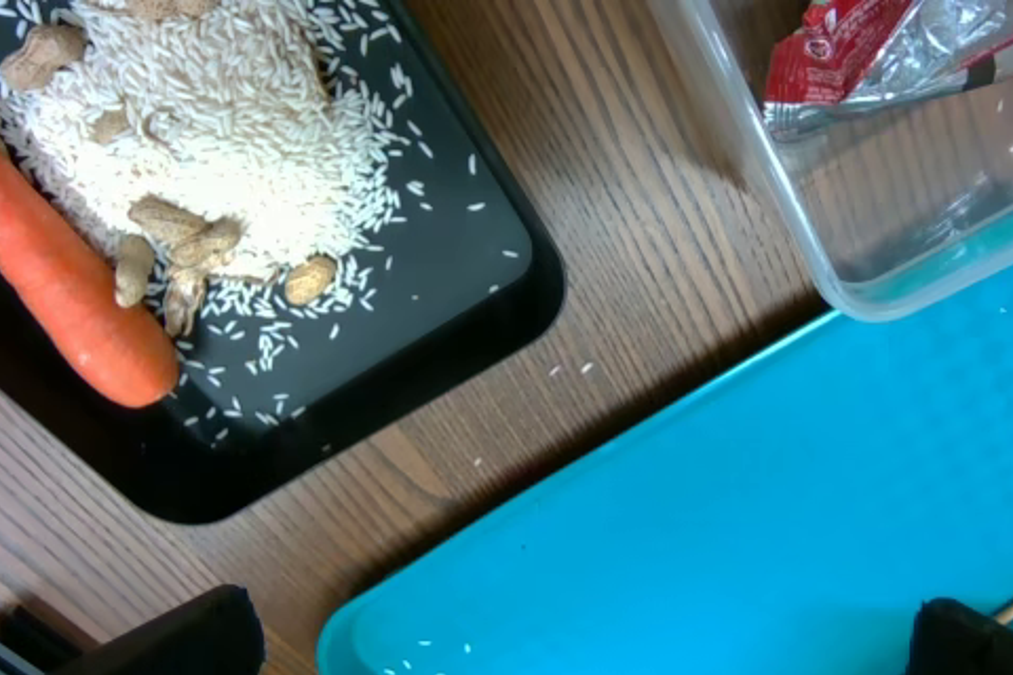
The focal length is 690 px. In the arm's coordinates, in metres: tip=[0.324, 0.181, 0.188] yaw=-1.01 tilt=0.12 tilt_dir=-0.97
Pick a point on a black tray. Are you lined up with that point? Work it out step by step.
Black tray: pixel (395, 361)
Where the gripper would land: (524, 251)
Offset right in the picture ≈ -0.054 m
Offset up in the picture ≈ -0.045 m
Picture right, in the arm's axes = (cos(yaw), sin(yaw)) = (cos(-1.01), sin(-1.01)) = (0.532, -0.847)
Picture up, in the arm's axes = (-sin(yaw), cos(yaw)) = (0.847, 0.532)
Move = offset right * picture right + offset up * picture up = -0.054 * (0.532, -0.847) + (-0.045) * (0.847, 0.532) = (-0.067, 0.022) m
Target = tip + move = (0.324, 0.181) + (-0.067, 0.022) = (0.257, 0.203) m
Distance to move = sqrt((-0.067)^2 + 0.022^2) = 0.071 m
Lined up (within 0.02 m)? 0.071 >= 0.02, so no
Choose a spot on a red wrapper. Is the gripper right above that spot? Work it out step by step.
Red wrapper: pixel (836, 43)
Where the gripper would land: (524, 251)
Offset right in the picture ≈ 0.095 m
Offset up in the picture ≈ 0.075 m
Picture right, in the arm's axes = (cos(yaw), sin(yaw)) = (cos(-1.01), sin(-1.01)) = (0.532, -0.847)
Picture up, in the arm's axes = (-sin(yaw), cos(yaw)) = (0.847, 0.532)
Move = offset right * picture right + offset up * picture up = 0.095 * (0.532, -0.847) + 0.075 * (0.847, 0.532) = (0.114, -0.041) m
Target = tip + move = (0.324, 0.181) + (0.114, -0.041) = (0.438, 0.140) m
Distance to move = sqrt(0.114^2 + (-0.041)^2) = 0.121 m
Lined up (within 0.02 m)? 0.121 >= 0.02, so no
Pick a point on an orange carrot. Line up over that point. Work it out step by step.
Orange carrot: pixel (36, 252)
Where the gripper would land: (524, 251)
Offset right in the picture ≈ -0.163 m
Offset up in the picture ≈ 0.010 m
Picture right, in the arm's axes = (cos(yaw), sin(yaw)) = (cos(-1.01), sin(-1.01)) = (0.532, -0.847)
Picture up, in the arm's axes = (-sin(yaw), cos(yaw)) = (0.847, 0.532)
Move = offset right * picture right + offset up * picture up = -0.163 * (0.532, -0.847) + 0.010 * (0.847, 0.532) = (-0.078, 0.143) m
Target = tip + move = (0.324, 0.181) + (-0.078, 0.143) = (0.246, 0.324) m
Distance to move = sqrt((-0.078)^2 + 0.143^2) = 0.163 m
Lined up before moving (within 0.02 m)? 0.163 >= 0.02, so no
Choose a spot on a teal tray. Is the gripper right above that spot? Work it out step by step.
Teal tray: pixel (756, 526)
Where the gripper would land: (524, 251)
Offset right in the picture ≈ 0.112 m
Offset up in the picture ≈ -0.143 m
Picture right, in the arm's axes = (cos(yaw), sin(yaw)) = (cos(-1.01), sin(-1.01)) = (0.532, -0.847)
Picture up, in the arm's axes = (-sin(yaw), cos(yaw)) = (0.847, 0.532)
Move = offset right * picture right + offset up * picture up = 0.112 * (0.532, -0.847) + (-0.143) * (0.847, 0.532) = (-0.062, -0.171) m
Target = tip + move = (0.324, 0.181) + (-0.062, -0.171) = (0.262, 0.010) m
Distance to move = sqrt((-0.062)^2 + (-0.171)^2) = 0.182 m
Lined up (within 0.02 m)? 0.182 >= 0.02, so no
